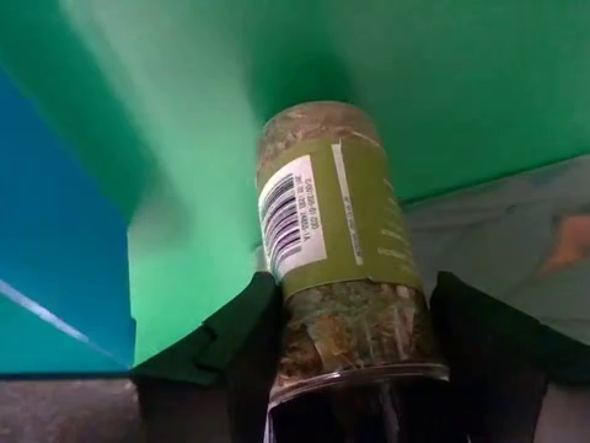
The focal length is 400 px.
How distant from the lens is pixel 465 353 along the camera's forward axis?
81 millimetres

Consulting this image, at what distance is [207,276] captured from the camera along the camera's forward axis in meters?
0.226

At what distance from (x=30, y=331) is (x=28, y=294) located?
0.086m

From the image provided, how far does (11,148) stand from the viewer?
0.113m

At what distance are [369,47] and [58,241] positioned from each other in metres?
0.115

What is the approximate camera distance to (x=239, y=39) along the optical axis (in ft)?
0.409

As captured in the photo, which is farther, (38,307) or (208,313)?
(208,313)

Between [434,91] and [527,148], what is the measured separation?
0.069 meters

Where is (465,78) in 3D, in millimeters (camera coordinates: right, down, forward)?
(65, -55, 148)

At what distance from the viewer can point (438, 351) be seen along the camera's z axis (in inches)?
3.36

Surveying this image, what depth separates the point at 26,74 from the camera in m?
0.124

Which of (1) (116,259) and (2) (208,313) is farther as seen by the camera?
(2) (208,313)

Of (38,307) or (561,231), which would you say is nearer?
(38,307)

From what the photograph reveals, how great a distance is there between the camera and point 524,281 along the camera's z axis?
15.5 centimetres

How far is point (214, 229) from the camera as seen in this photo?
19.5 centimetres

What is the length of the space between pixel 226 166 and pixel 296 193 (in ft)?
0.222

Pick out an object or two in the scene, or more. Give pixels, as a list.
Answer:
- clear herb jar (346, 263)

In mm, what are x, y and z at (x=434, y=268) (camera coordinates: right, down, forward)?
(60, 20, 168)
